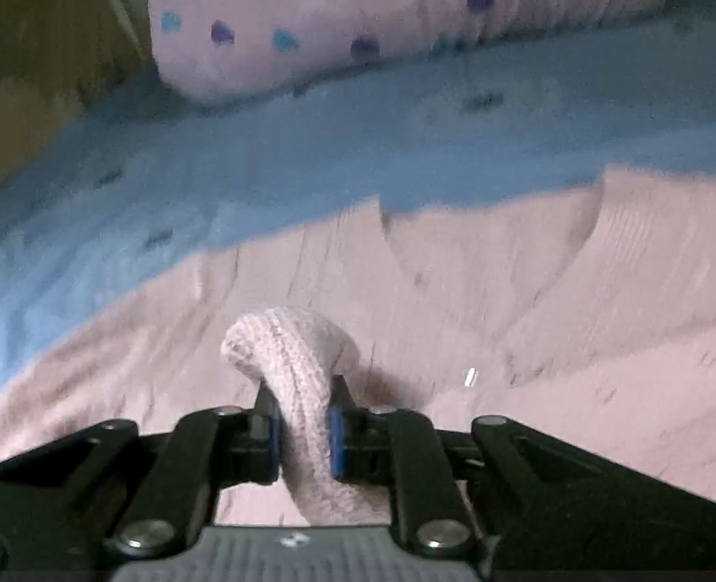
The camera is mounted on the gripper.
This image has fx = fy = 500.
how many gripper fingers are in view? Two fingers
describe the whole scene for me A black and grey gripper is pinching a bunched piece of pale pink knit fabric. Below it a pale pink V-neck garment is laid out on a blue sheet. A pale padded item, maybe a pillow, sits at the top of the view.
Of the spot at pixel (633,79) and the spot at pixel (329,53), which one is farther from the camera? The spot at pixel (329,53).
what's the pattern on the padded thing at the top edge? It has blue and purple spots on a pale pinkish background.
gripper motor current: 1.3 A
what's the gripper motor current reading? The gripper motor current reads 1.3 A.
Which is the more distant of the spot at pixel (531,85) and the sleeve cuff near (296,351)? The spot at pixel (531,85).
